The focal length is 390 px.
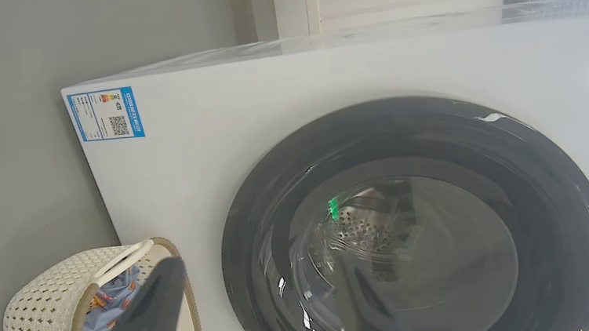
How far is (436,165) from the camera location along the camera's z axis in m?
0.452

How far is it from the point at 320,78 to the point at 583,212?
314 mm

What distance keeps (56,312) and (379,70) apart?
1.436 feet

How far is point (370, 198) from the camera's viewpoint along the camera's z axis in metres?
0.536

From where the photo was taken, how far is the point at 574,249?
44.9cm

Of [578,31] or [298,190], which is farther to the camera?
[298,190]

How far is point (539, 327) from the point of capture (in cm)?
49.9

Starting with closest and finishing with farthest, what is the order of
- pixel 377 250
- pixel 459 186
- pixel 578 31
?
1. pixel 578 31
2. pixel 459 186
3. pixel 377 250

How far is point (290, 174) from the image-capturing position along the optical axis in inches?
18.34

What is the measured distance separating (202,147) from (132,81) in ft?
0.393

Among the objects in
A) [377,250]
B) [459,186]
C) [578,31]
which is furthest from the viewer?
[377,250]

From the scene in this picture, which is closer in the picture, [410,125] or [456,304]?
[410,125]

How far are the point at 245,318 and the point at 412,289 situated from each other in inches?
9.88

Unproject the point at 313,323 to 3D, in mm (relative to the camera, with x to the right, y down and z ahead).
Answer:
(28, 240, 576)

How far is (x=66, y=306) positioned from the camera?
39.4 centimetres

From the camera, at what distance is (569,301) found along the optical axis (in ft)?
1.554

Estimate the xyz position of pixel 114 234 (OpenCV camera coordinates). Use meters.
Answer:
(-0.299, 0.114, 0.622)

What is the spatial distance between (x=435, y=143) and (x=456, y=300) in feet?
0.866

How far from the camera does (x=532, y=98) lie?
0.412 meters

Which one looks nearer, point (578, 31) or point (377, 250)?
point (578, 31)

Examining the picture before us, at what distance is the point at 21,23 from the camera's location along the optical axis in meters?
0.483

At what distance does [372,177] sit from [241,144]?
166mm

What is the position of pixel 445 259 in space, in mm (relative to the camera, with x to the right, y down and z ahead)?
(208, 131, 547)
